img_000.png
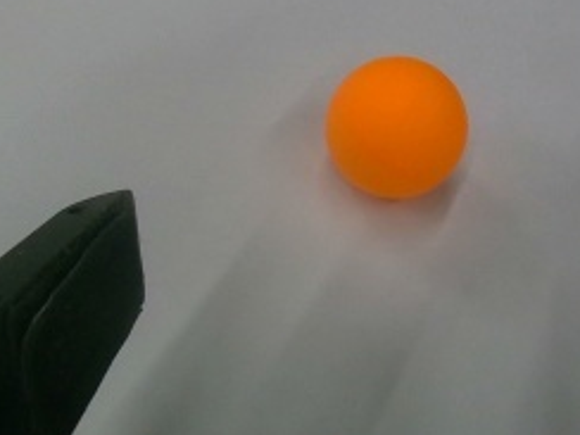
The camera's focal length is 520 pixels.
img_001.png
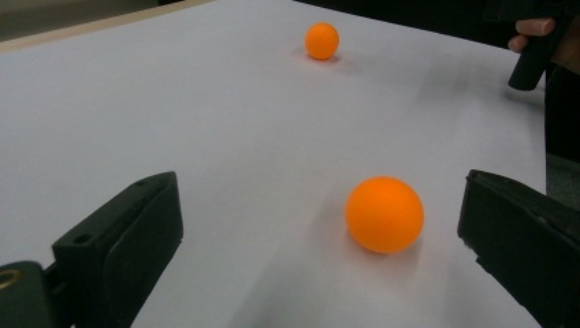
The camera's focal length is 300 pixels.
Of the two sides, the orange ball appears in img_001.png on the right.
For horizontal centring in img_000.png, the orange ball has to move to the left.
